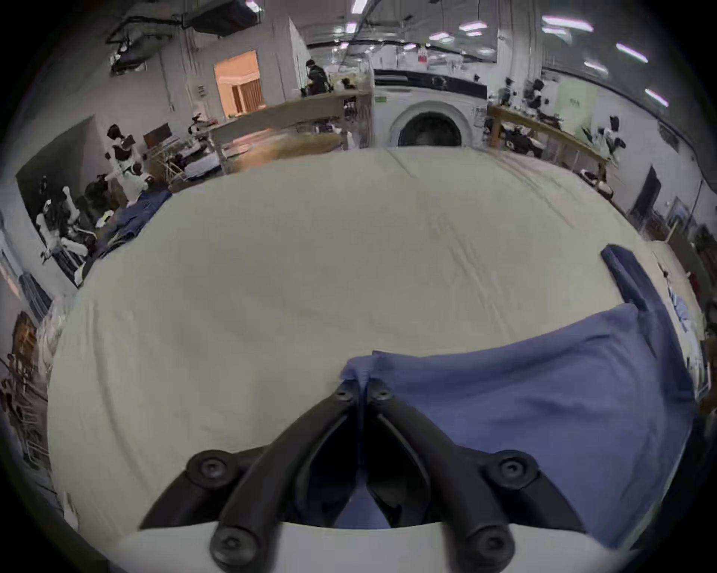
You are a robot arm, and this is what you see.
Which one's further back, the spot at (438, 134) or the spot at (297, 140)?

The spot at (297, 140).

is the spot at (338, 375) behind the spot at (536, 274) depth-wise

No.

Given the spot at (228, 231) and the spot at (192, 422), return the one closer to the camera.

The spot at (192, 422).

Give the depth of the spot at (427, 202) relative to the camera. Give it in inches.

11.9 in.

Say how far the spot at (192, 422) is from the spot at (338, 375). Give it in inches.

5.6 in.

